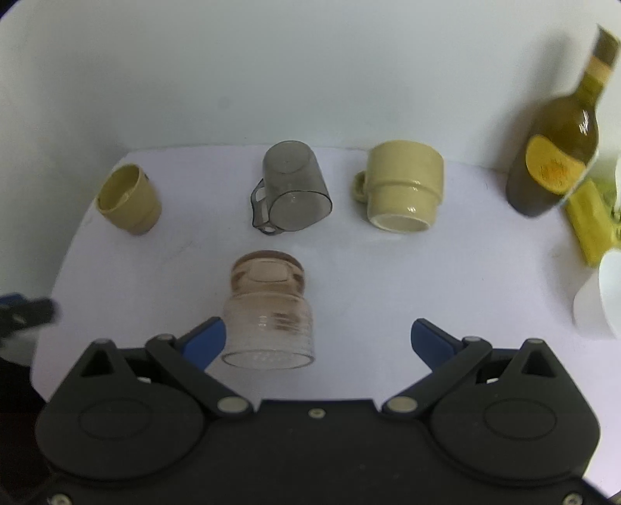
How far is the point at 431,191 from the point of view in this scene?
0.250 metres

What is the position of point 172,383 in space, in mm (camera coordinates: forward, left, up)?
(68, 40, -32)

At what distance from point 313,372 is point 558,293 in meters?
0.299

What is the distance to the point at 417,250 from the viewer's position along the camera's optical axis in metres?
0.302

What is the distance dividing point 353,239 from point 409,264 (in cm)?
6.9

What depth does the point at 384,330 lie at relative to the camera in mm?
272

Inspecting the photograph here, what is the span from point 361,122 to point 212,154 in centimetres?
22.7

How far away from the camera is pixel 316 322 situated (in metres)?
0.290

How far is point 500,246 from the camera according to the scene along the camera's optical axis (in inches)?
11.27

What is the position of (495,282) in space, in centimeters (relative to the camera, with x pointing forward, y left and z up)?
(27.0, -19.4, -1.5)

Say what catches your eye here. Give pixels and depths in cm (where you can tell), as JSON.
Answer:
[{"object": "table", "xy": [465, 279], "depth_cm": 27.7}, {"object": "yellow packet", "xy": [590, 221]}, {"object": "olive mug", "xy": [130, 198], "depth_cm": 30.6}, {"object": "dark olive bottle", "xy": [559, 155]}, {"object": "cream mug", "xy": [403, 186], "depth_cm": 25.1}, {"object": "grey see-through mug", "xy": [291, 190]}]

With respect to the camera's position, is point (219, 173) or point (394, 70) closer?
point (394, 70)

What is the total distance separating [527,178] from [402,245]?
0.564ft

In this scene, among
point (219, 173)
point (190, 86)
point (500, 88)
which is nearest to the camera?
point (500, 88)

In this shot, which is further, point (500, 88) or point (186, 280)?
point (186, 280)

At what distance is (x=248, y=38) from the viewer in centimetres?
23.0

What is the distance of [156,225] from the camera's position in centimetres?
38.3

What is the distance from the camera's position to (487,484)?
0.110 feet
